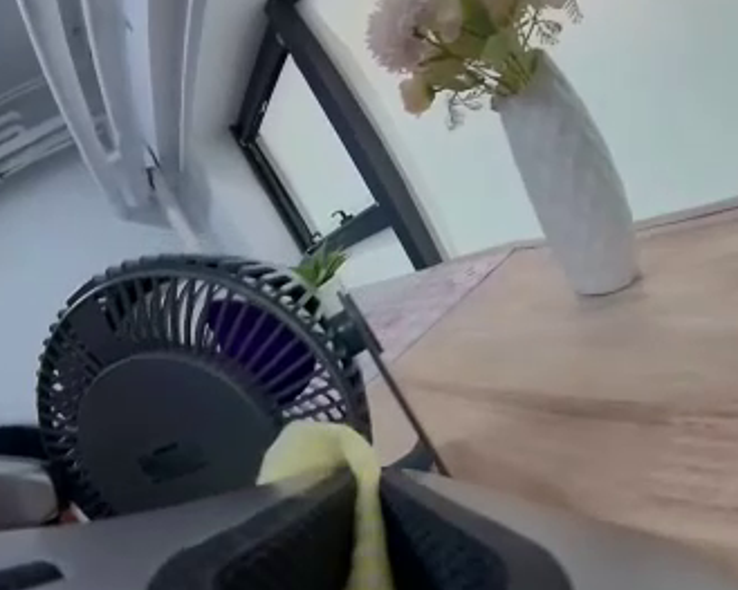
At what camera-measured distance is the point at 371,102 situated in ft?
3.576

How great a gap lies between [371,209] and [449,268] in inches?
32.65

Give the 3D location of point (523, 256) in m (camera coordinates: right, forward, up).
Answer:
(0.215, 0.446, 0.054)

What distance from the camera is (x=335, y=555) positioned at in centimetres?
9.0

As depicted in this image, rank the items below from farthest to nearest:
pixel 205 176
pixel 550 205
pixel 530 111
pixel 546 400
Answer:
pixel 205 176
pixel 550 205
pixel 530 111
pixel 546 400

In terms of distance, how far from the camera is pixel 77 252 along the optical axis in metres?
2.140

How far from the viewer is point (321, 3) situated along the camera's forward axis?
969mm

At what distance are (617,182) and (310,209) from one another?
1.790 meters

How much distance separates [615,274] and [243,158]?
2.054 meters

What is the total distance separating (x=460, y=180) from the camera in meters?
1.012

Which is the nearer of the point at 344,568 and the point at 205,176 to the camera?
the point at 344,568

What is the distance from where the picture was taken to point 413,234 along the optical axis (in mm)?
1175

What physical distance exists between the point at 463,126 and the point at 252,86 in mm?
1147

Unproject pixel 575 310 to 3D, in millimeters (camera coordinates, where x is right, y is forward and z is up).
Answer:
(172, 257, -13)

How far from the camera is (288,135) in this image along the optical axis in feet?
5.177

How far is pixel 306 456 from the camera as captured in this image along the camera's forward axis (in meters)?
0.118

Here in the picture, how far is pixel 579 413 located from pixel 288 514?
0.541 feet

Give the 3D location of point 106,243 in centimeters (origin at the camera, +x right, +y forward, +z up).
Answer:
(-205.0, 225.3, 41.2)

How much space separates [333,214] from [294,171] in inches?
13.20

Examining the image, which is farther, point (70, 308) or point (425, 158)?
point (425, 158)

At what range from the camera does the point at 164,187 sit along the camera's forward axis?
7.247 ft

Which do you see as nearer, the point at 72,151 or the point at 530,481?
the point at 530,481

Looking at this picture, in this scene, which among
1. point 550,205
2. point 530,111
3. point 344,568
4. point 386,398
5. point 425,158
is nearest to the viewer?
point 344,568
